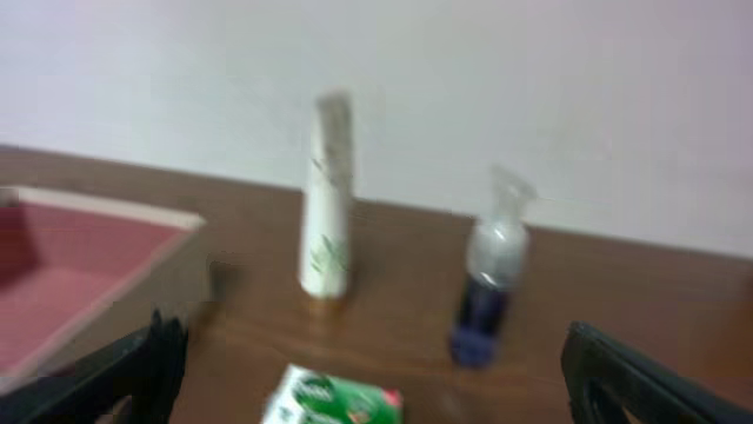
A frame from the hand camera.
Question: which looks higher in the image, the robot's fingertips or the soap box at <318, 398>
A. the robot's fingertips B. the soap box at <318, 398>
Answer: A.

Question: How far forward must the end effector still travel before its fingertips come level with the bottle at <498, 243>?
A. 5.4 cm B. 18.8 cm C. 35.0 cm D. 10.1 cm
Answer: B.

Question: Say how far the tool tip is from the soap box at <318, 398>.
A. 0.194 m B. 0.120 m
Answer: A.

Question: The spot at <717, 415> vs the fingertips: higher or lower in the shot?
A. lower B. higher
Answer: A.

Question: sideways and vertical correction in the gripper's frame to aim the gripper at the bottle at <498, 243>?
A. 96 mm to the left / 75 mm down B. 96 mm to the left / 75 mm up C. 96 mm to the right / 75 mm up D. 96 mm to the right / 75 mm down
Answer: D.

